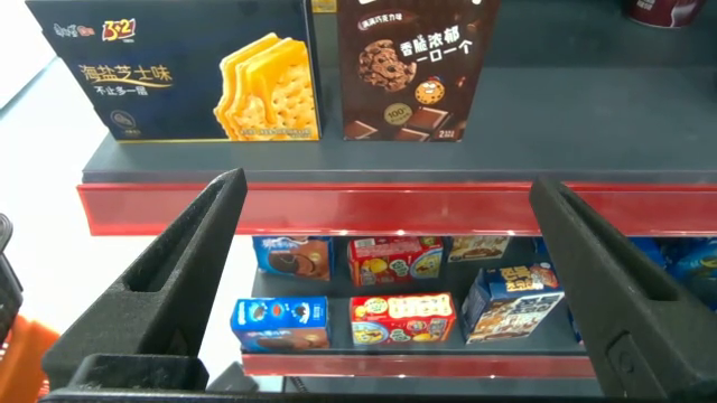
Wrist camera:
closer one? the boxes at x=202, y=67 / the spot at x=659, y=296 The spot at x=659, y=296
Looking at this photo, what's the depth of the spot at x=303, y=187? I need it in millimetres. 266 millimetres
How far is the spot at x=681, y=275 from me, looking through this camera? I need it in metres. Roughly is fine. 0.61 metres
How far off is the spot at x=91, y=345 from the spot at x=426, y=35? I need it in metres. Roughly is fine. 0.23 metres
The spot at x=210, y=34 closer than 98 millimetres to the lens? No
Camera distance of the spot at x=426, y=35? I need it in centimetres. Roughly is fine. 23 centimetres
